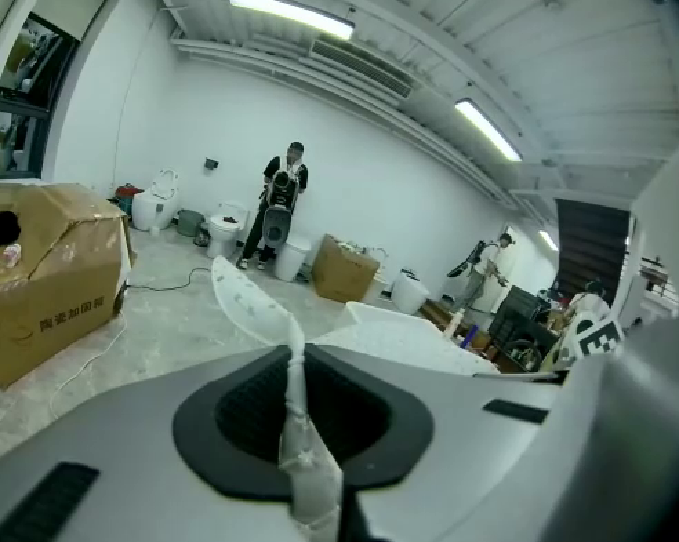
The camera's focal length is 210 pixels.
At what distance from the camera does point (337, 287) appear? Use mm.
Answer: 2564 mm.
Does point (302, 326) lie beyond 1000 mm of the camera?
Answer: Yes.
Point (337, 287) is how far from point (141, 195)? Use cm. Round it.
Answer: 269 cm.
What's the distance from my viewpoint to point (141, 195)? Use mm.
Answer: 1667 mm.
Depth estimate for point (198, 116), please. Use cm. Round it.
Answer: 196 cm.
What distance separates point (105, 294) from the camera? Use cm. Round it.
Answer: 62 cm.
